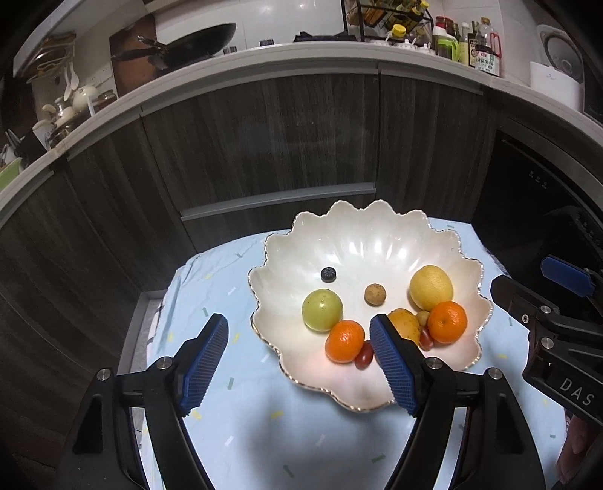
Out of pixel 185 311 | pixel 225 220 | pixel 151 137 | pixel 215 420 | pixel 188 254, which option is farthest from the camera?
pixel 188 254

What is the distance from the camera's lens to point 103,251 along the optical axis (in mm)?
639

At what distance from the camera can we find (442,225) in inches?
14.56

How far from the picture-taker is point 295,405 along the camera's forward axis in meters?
0.21

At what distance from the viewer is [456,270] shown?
25.7cm

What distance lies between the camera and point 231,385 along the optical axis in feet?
0.74

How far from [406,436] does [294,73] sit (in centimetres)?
64.1

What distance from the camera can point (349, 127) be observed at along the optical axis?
49.4 cm

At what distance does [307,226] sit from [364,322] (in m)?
0.15

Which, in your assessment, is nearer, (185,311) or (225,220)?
(185,311)

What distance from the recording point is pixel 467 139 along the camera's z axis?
496 mm

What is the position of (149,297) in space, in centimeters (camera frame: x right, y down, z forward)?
(-68.9, 19.0, 89.3)

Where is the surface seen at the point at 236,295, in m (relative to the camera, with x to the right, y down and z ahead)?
(-0.090, 0.056, 0.320)

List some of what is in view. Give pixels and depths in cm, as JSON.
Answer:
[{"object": "green fruit", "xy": [322, 310], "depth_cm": 24.2}, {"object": "small red fruit", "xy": [364, 355], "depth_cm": 22.2}, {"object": "bowl", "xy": [377, 230], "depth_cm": 33.5}]

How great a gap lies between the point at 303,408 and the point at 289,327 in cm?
9.5

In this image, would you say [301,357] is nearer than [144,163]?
Yes

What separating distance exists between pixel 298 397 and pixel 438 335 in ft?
0.54

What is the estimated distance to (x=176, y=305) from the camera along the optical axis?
1.009 feet
